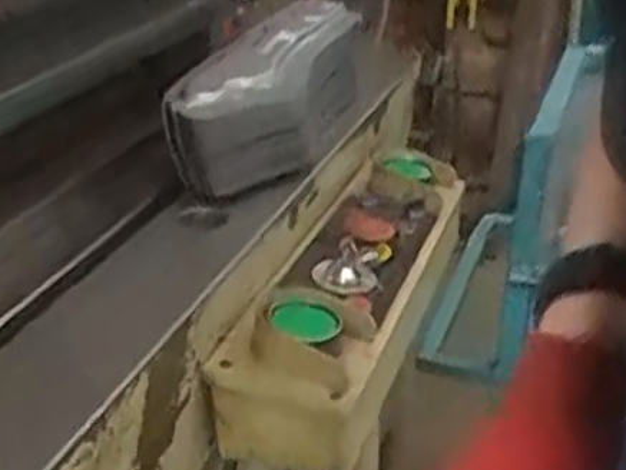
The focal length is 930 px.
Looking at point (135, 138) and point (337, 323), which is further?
point (135, 138)

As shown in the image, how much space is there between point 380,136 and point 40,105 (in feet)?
1.989

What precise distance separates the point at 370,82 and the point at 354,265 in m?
0.453

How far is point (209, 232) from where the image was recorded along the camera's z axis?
970 millimetres

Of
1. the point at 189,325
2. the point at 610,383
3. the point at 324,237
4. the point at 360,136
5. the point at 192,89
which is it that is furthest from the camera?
the point at 360,136

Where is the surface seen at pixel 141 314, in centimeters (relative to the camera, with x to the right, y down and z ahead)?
(-17.1, 7.9, 92.5)

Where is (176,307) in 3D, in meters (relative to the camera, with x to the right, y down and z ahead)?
(-0.140, 0.074, 0.958)

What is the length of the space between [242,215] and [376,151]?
411mm

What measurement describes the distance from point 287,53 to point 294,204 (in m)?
0.214

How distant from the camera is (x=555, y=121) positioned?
1.522 metres

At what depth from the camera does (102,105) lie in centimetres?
105.5

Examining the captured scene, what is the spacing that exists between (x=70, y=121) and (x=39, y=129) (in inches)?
2.48

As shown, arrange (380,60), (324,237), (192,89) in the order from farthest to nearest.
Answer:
1. (380,60)
2. (324,237)
3. (192,89)

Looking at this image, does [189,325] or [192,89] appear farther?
[192,89]

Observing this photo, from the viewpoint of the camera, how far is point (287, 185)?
104.2cm

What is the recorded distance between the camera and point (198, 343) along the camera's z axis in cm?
83.7

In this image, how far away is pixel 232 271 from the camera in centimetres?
90.0

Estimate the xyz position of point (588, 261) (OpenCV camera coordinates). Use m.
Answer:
(0.124, 0.012, 0.421)

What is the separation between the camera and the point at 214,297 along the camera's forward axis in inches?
33.97

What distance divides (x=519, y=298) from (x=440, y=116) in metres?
0.410

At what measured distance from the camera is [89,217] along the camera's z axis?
1073 millimetres

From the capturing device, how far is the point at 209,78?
3.425 feet

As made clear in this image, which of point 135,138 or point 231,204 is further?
point 135,138
